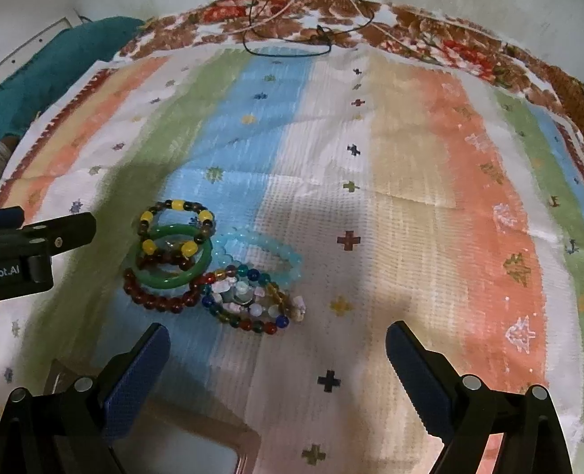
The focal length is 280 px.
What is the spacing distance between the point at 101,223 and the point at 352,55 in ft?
1.658

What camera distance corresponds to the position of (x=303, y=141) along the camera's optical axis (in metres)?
0.295

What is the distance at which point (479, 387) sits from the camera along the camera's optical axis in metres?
0.061

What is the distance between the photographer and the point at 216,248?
0.232 metres

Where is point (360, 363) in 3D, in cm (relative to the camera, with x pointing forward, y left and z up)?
(17.5, -4.9, -8.8)

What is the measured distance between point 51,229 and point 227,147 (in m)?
0.234

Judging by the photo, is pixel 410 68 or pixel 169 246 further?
pixel 410 68

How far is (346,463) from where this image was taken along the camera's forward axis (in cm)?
13.5

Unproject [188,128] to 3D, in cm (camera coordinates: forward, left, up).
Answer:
(33.0, 13.6, 14.7)

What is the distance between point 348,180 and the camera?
0.263 meters

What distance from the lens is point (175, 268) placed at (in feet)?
0.739

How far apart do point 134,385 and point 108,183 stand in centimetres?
30.1

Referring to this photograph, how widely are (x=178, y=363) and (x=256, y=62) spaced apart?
0.490m

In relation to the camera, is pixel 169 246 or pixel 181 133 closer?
pixel 169 246

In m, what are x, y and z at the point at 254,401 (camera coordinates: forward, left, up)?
(0.165, 0.025, -0.114)

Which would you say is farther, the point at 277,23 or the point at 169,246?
the point at 277,23

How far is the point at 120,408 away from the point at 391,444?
17.2 cm

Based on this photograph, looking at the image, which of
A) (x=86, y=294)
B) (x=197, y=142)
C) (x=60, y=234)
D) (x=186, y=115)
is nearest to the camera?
(x=60, y=234)

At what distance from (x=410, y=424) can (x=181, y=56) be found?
725mm

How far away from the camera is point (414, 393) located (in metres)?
0.080

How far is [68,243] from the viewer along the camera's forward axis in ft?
0.342

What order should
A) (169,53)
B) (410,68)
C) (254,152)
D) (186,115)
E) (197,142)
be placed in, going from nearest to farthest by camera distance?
(254,152) → (197,142) → (186,115) → (410,68) → (169,53)

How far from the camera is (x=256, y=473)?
134 mm
